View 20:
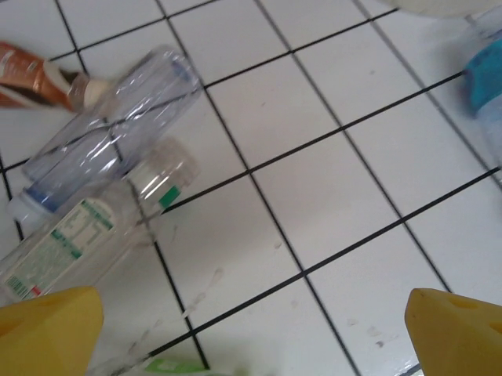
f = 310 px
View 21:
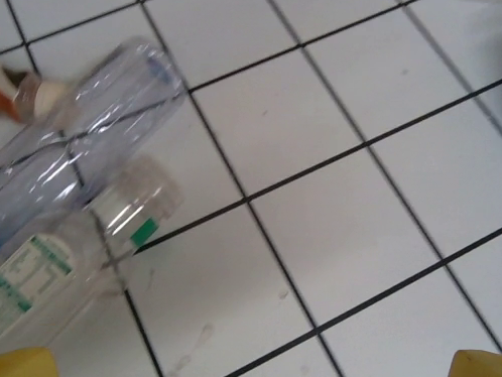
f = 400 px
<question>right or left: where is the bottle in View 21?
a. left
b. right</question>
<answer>a. left</answer>
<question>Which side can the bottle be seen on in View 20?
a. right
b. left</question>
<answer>b. left</answer>
